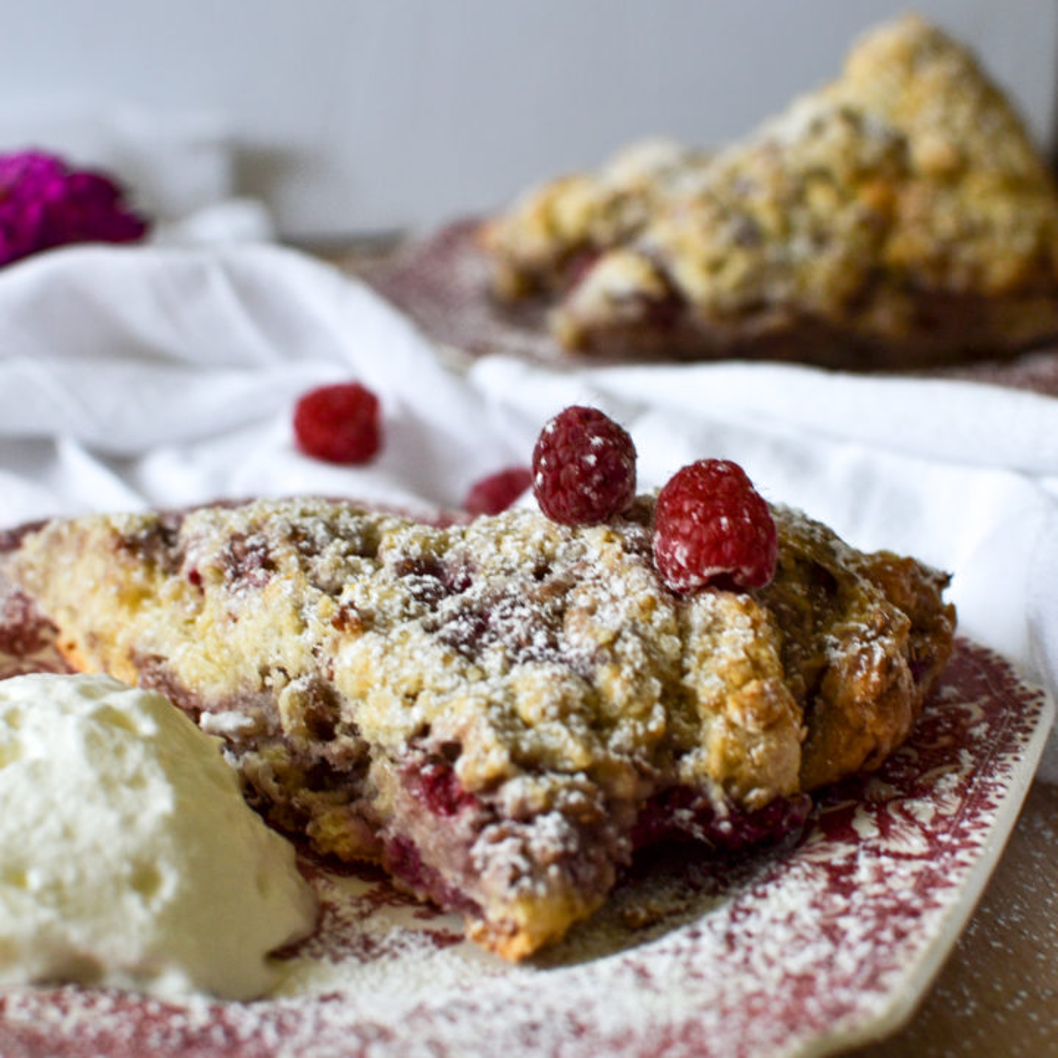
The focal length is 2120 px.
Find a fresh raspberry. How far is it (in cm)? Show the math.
Location: (713, 529)
Edges: (682, 469), (744, 587)
Span in pixels = √((744 - 682)² + (587 - 469)²) = 133 px
Physical span ≈ 2.1 cm
Distance from the camera = focal length × physical span / span in pixels = 2120 × 2.1 / 133 = 33.5 cm
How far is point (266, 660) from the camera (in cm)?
34.2
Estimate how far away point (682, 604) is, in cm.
33.7
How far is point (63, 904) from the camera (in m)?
0.297
